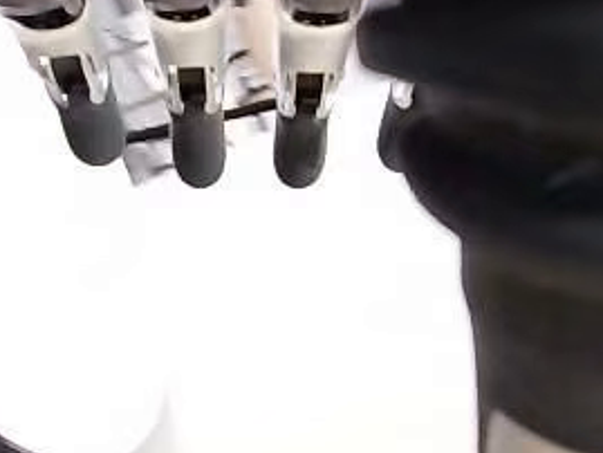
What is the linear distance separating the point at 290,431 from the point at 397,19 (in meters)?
0.795

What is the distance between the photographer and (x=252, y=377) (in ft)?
2.914

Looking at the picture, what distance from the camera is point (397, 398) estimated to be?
31.65 inches

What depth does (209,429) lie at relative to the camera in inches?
33.47

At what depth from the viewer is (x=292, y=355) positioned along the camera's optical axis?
897 millimetres

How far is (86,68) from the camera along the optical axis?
15.7 cm

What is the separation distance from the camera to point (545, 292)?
0.066 meters

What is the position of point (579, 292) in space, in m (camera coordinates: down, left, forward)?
(0.006, -0.026, 0.064)

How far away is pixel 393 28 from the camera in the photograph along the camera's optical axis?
69 millimetres

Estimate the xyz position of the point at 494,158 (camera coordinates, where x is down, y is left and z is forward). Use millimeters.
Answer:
(-6, -18, 67)

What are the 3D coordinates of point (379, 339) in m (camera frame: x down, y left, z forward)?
(0.147, -0.102, 0.871)

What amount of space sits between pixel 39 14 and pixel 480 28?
0.306ft

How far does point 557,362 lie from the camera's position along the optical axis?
0.068 meters

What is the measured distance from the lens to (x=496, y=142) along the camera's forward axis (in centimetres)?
6.7

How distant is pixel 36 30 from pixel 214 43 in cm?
4.1
